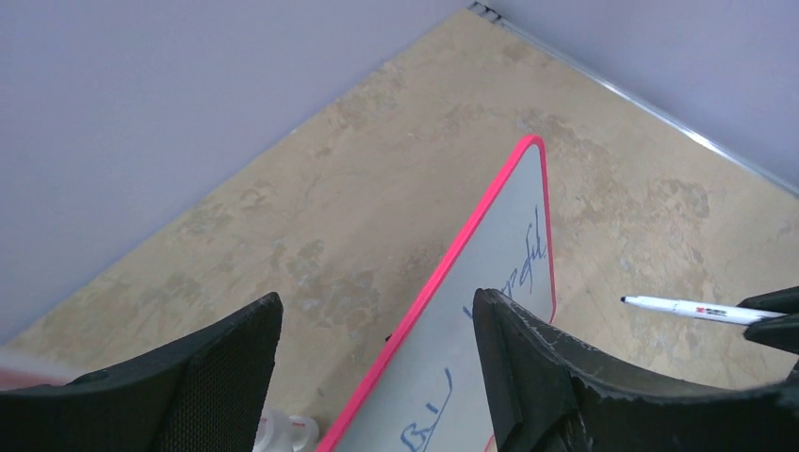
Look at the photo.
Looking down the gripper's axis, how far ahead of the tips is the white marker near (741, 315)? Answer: About 0.034 m
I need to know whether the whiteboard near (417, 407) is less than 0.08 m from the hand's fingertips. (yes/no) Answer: No
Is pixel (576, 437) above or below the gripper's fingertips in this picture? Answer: Below
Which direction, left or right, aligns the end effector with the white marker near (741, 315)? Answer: Right
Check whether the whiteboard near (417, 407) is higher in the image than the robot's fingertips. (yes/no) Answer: No
